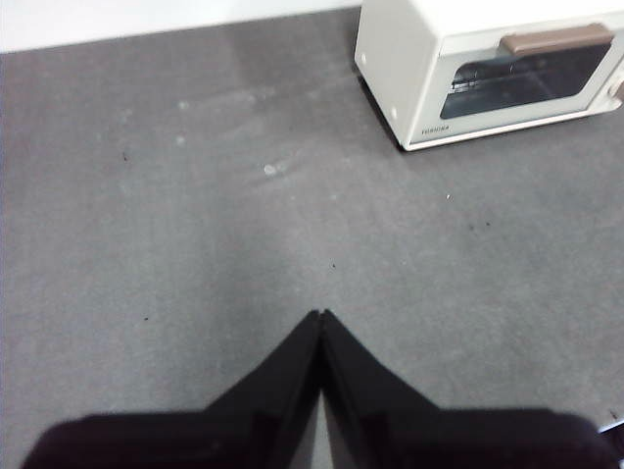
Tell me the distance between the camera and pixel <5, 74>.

26.8 inches

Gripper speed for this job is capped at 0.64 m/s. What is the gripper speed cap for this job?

0.64 m/s

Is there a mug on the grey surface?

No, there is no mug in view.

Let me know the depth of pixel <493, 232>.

22.4 inches

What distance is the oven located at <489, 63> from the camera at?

20.1 inches

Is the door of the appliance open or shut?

The door is shut.

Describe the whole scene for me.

A white Toshiba toaster oven with a brown handle sits at the top right of a dark grey surface that has a few specks and marks on it. The rest of the surface is mostly empty, with a pale strip along the top edge. The dark, blurry gripper shows at the bottom of the picture.

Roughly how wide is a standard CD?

About 12 cm

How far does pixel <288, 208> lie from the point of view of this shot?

22.6 inches

